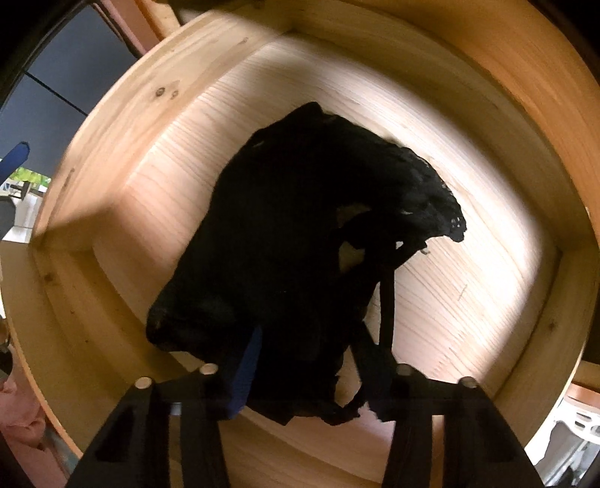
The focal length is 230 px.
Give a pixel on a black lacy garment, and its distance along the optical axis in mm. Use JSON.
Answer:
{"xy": [300, 225], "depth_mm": 113}

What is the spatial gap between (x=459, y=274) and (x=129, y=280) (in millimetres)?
216

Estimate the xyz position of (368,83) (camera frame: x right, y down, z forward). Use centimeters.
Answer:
(4.6, -13.0, 12.4)

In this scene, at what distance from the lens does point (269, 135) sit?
0.120m

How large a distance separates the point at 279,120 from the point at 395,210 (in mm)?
87

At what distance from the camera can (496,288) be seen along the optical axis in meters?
0.117

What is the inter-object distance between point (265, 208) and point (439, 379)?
0.148 meters

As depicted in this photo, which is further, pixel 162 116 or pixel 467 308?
pixel 467 308

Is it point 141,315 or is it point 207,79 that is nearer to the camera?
point 207,79

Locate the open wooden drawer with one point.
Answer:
(113,150)

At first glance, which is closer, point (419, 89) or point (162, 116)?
point (162, 116)

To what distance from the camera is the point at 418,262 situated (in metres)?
0.120

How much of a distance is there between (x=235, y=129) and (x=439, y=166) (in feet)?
0.442

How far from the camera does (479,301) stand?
0.117m

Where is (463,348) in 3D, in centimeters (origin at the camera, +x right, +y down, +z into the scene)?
(10.4, 5.5, 11.6)

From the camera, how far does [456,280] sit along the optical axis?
0.389ft

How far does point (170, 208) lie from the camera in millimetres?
126

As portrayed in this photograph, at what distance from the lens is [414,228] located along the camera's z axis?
0.110 m

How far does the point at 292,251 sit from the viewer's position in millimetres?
111
